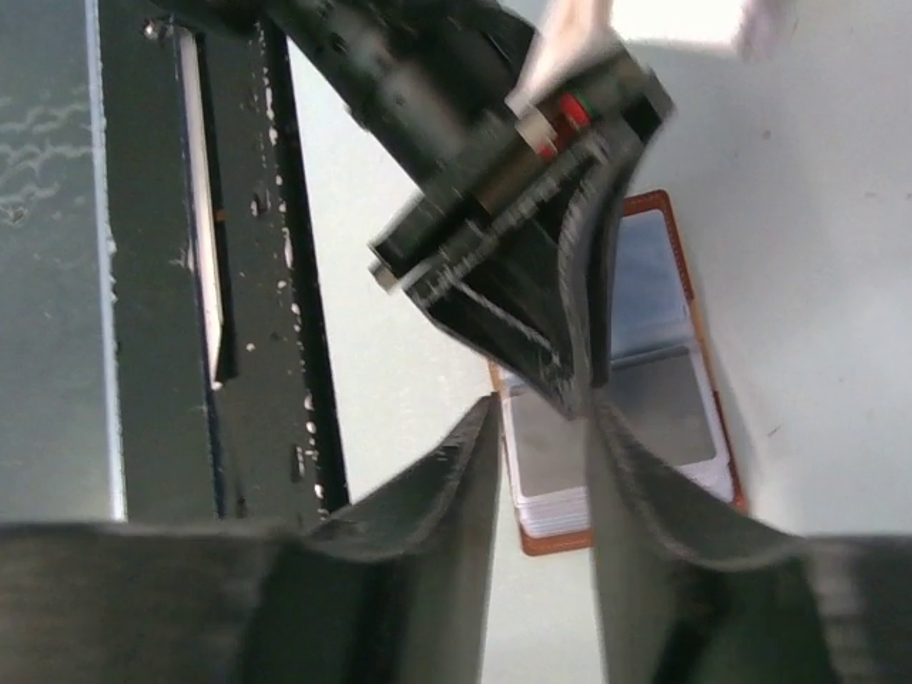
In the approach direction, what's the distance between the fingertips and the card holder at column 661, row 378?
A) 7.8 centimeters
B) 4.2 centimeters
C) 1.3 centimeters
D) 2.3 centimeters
A
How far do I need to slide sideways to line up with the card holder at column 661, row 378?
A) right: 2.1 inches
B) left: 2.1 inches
A
